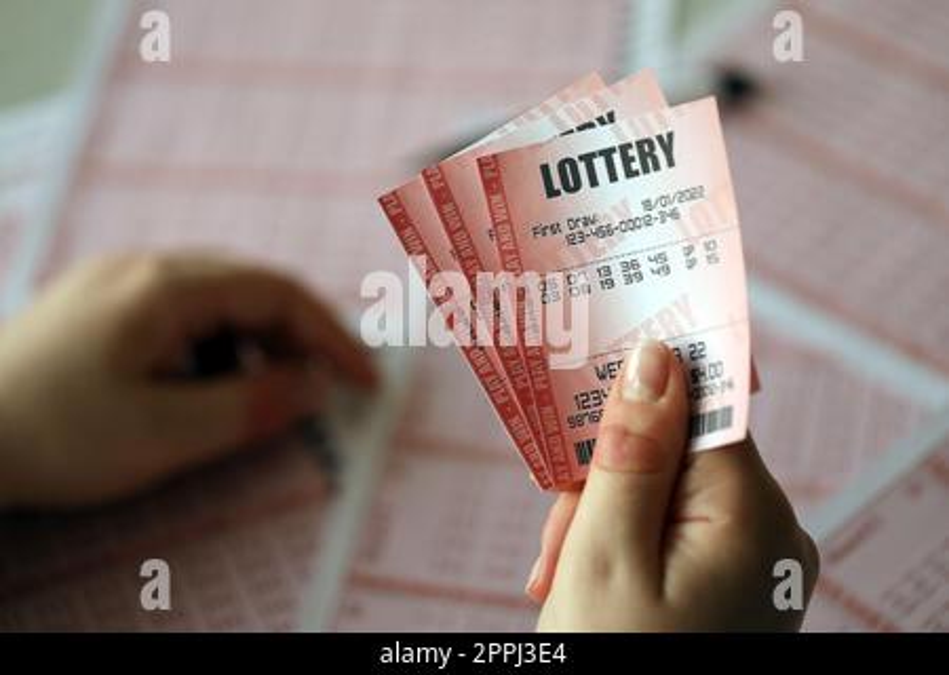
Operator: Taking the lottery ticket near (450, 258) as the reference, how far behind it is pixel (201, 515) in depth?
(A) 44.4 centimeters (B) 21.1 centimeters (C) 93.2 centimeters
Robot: B
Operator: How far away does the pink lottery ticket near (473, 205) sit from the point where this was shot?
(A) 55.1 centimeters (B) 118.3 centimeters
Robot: A
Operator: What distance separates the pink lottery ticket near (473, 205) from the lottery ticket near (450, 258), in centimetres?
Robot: 1.7 centimeters
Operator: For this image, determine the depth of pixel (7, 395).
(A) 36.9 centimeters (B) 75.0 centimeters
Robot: B
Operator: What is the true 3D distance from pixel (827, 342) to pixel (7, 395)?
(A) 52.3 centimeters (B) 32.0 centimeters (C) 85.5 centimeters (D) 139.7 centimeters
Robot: B
